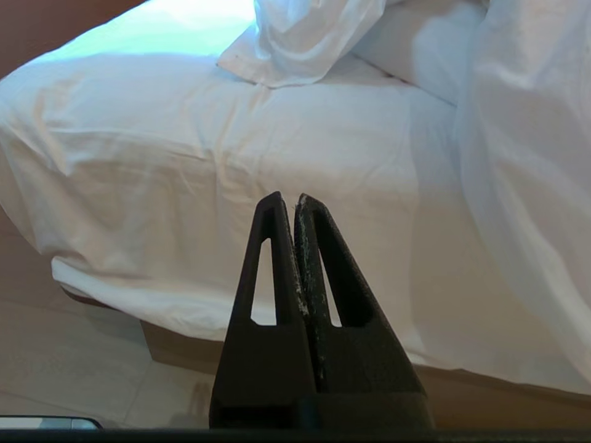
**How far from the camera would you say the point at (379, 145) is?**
about 405 millimeters

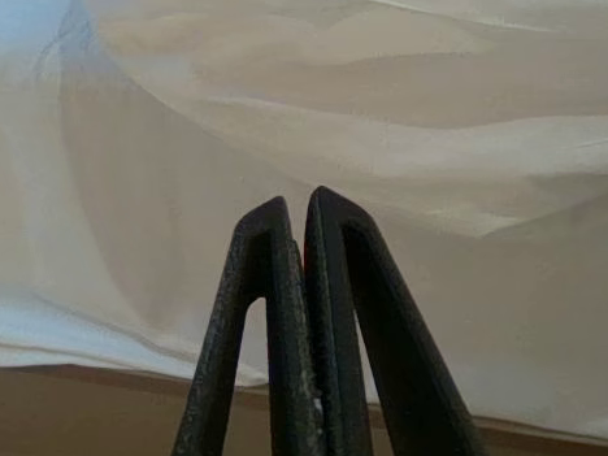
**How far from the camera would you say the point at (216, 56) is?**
about 315 millimeters

